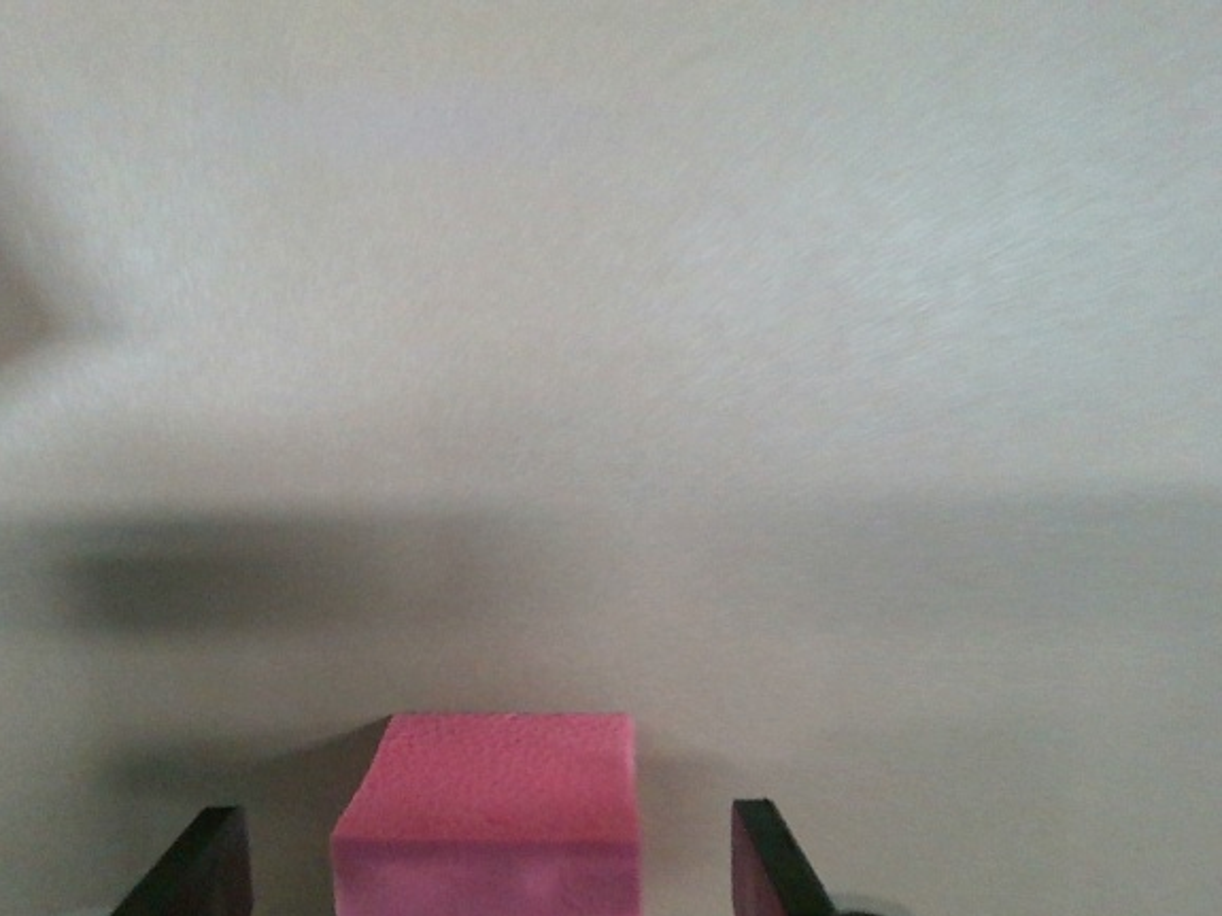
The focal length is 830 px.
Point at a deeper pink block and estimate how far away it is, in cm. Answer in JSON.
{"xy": [487, 838], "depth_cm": 14.4}
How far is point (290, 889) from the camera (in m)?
0.213
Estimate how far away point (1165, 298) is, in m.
0.188
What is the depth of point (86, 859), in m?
0.215
